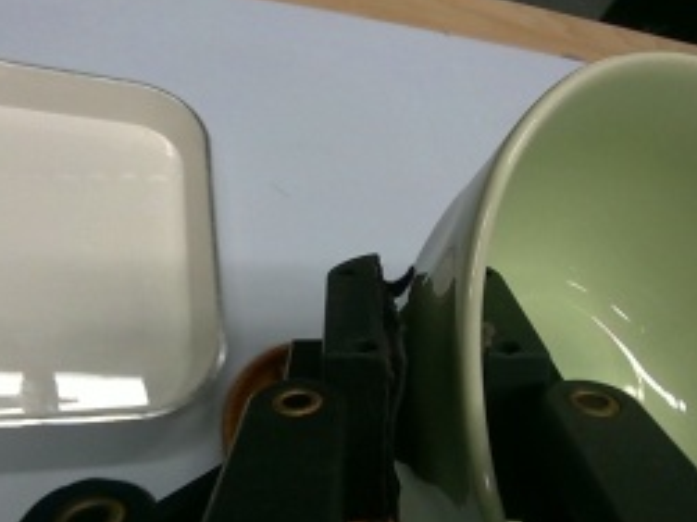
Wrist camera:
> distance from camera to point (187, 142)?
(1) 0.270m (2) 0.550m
1
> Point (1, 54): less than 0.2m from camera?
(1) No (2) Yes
1
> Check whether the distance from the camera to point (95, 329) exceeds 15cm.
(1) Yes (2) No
1
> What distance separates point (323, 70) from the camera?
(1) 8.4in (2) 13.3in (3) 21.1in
2
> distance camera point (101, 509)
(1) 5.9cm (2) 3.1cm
1
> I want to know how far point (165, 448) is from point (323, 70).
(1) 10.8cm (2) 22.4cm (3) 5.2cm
2
